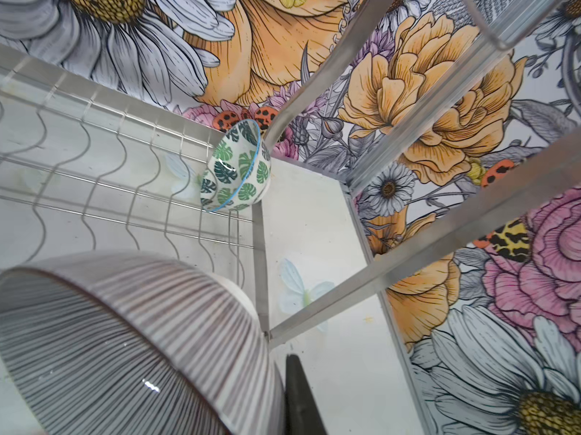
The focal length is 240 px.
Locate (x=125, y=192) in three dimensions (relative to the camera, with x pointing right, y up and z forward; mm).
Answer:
(-190, 26, 269)

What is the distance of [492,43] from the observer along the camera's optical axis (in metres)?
0.45

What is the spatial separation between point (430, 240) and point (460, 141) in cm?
46.5

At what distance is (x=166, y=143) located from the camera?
328 mm

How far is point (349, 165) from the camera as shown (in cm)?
65.7

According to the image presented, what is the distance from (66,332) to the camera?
0.09 m

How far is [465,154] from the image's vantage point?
47.9 cm

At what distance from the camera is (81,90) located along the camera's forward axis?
11.98 inches

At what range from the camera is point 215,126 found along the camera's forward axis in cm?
50.0

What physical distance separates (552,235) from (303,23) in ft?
1.51

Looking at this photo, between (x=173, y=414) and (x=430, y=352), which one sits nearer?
(x=173, y=414)

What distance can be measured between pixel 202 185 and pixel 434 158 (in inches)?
18.23

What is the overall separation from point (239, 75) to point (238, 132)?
0.16m

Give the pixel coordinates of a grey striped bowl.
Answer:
(129, 338)

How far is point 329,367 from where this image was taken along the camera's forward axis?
1.081 ft

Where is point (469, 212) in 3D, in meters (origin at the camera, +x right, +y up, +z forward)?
(0.078, 0.002, 0.113)

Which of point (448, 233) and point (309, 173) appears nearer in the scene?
point (448, 233)

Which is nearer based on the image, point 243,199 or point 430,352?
point 243,199
